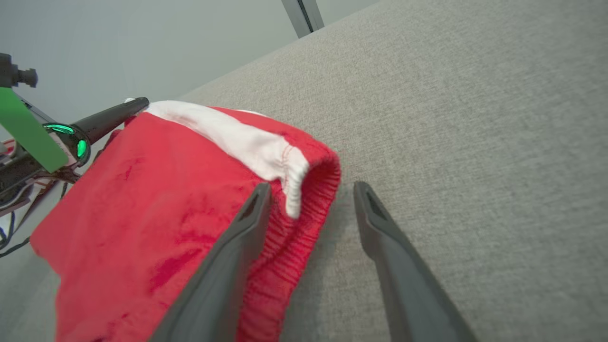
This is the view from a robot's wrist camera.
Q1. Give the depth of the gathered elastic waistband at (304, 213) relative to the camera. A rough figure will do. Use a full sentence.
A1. The photo places the gathered elastic waistband at (304, 213) at a depth of 0.11 metres.

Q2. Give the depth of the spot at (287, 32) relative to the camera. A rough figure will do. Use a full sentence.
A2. The photo places the spot at (287, 32) at a depth of 0.64 metres.

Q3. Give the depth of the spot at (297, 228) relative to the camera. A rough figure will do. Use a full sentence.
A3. The photo places the spot at (297, 228) at a depth of 0.11 metres.

